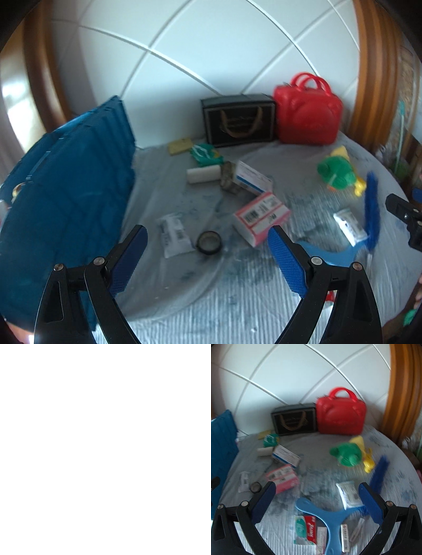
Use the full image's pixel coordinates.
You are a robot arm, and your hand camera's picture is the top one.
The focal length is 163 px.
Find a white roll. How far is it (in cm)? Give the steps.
Location: (203, 174)
Edge pixels: (186, 177), (220, 172)
Size in the image = sqrt((220 - 186)^2 + (177 - 172)^2) = 34 px
Physical size ≈ 10.4 cm
Depth = focal length * physical size / size in the image = 163 * 10.4 / 34 = 49.9 cm
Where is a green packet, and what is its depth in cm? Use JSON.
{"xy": [204, 155], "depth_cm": 55.9}
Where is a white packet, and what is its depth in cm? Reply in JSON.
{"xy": [173, 235], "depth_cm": 36.4}
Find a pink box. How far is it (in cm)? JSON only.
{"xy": [260, 216], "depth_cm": 32.7}
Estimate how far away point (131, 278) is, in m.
0.302
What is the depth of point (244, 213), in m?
0.340
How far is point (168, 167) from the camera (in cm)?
58.7
